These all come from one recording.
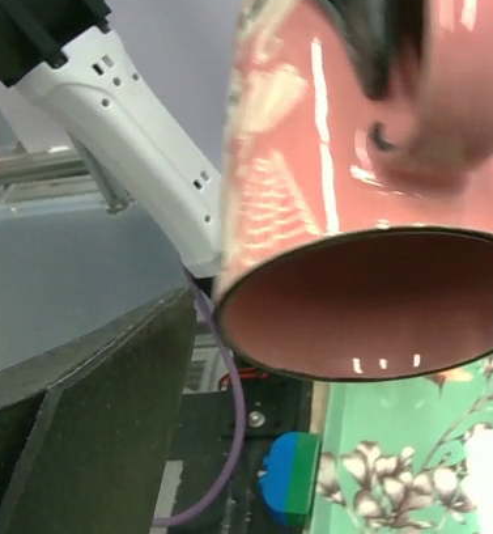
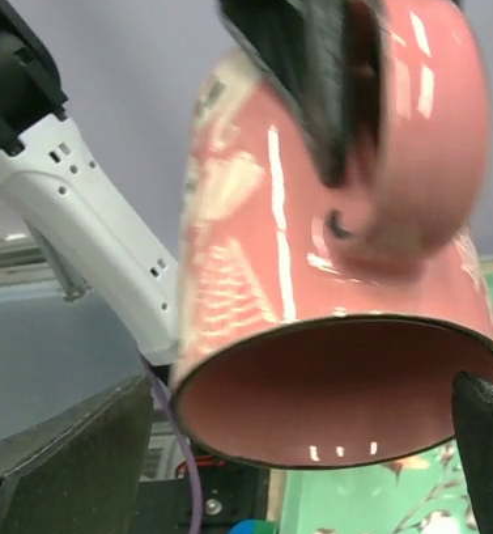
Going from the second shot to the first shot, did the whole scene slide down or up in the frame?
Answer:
Up.
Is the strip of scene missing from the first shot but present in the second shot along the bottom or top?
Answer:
Top.
